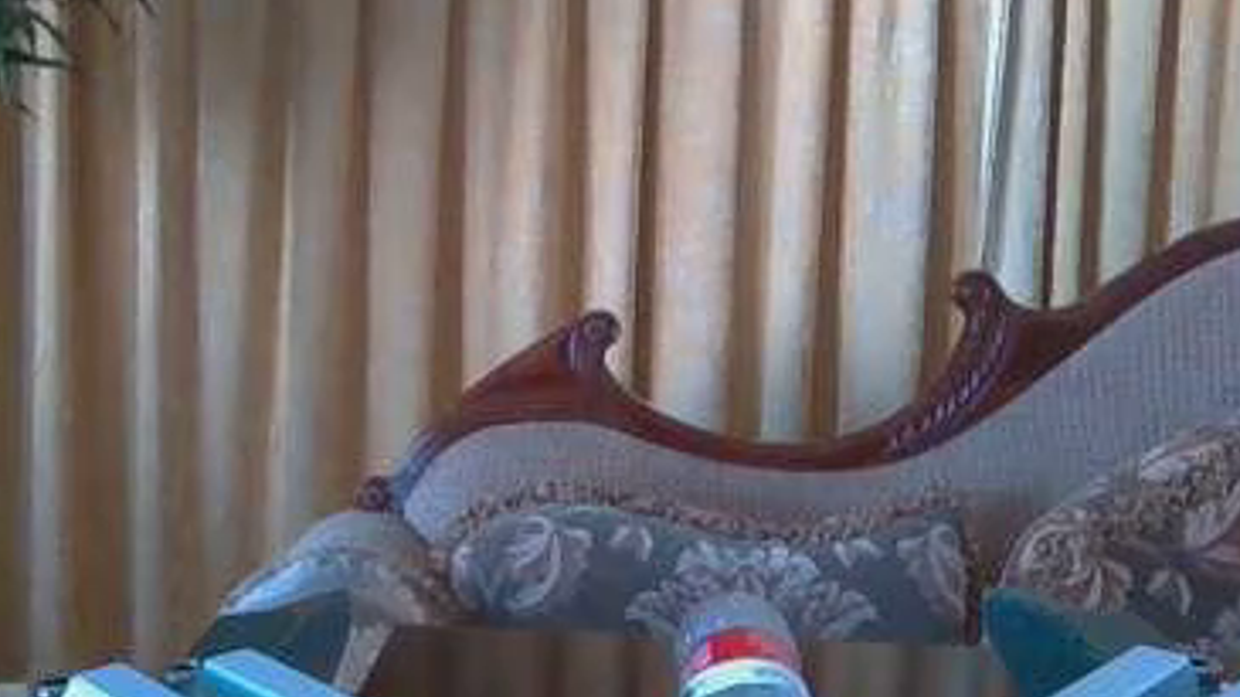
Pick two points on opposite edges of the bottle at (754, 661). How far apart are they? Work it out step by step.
True size ~ 5.9 cm
Opposite edges: (677, 661), (800, 661)
Size in the image = 800 - 677 = 123 px
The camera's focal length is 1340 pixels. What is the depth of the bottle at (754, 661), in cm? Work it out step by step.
Depth = focal length * true size / size in the image = 1340 * 5.9 / 123 = 64.3 cm
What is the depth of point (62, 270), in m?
2.50
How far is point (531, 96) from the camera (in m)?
2.49
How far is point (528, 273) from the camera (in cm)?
250.9
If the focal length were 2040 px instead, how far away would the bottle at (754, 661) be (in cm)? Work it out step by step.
Depth = focal length * true size / size in the image = 2040 * 5.9 / 123 = 97.9 cm
